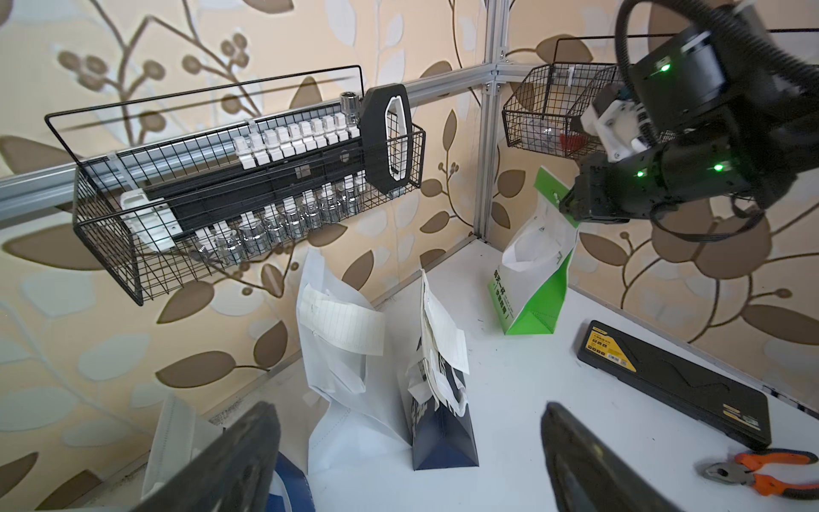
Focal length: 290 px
> How much distance separates the camera from the white bag at pixel [346, 381]? (in inches) Just the number.
14.1
> In its own camera frame, must the tool tip rise or drop to point straight at the navy bag at pixel [442, 438]?
down
> Moving forward 5 inches along where it's aimed, does the hand stay short of the receipt at pixel [341, 323]?
yes
> Tell me the along-axis distance from the gripper's tips to the navy bag at pixel [442, 438]. (in inches) Just the number.
7.3
> Is the navy bag at pixel [442, 438] to the gripper's left or to its right?
right
> sideways move needed to align with the receipt at pixel [341, 323]? (in inches)
3.9 left
